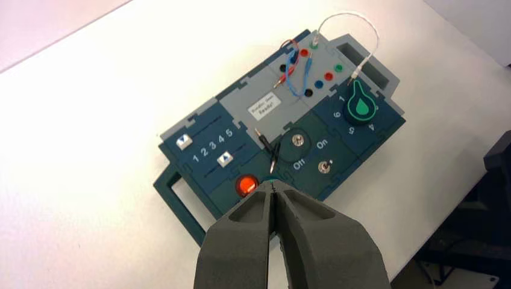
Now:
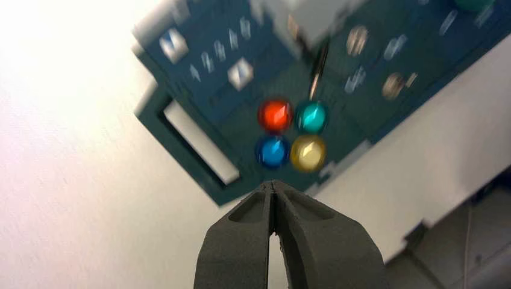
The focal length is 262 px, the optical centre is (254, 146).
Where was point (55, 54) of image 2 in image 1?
[97, 150]
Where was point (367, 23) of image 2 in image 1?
[303, 132]
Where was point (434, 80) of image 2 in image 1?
[350, 164]
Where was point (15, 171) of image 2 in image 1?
[40, 238]
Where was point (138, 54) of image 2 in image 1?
[160, 146]
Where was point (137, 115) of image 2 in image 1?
[154, 183]
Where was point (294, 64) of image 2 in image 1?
[259, 154]
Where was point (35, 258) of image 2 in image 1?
out of view
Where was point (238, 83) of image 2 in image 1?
[223, 165]
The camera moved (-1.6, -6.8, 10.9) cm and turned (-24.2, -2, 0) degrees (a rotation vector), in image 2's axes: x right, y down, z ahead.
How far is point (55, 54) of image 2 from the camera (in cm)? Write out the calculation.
In image 1: (97, 150)
Lens distortion: small
Without the rotation = (97, 150) rotated by (24.2, 2, 0) degrees = (96, 34)
Parallax in x = 96 − 55 = 41 px
Pixels from centre = 96 − 254 = -158 px
Depth = (focal length × move right − pixels from centre × move ahead) ÷ parallax = (262 × (-1.6) − (-158) × 10.9) ÷ 41 = (-419.2 − (-1722.2)) ÷ 41 = 1303 ÷ 41 = 31.8 cm
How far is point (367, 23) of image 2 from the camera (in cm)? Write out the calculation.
In image 1: (303, 132)
Lens distortion: small
Without the rotation = (303, 132) rotated by (24.2, 2, 0) degrees = (319, 10)
Parallax in x = 319 − 367 = -48 px
Pixels from centre = 319 − 254 = 65 px
Depth = (focal length × move right − pixels from centre × move ahead) ÷ parallax = (262 × (-1.6) − 65 × 10.9) ÷ (-48) = (-419.2 − 708.5) ÷ (-48) = -1127.7 ÷ (-48) = 23.5 cm
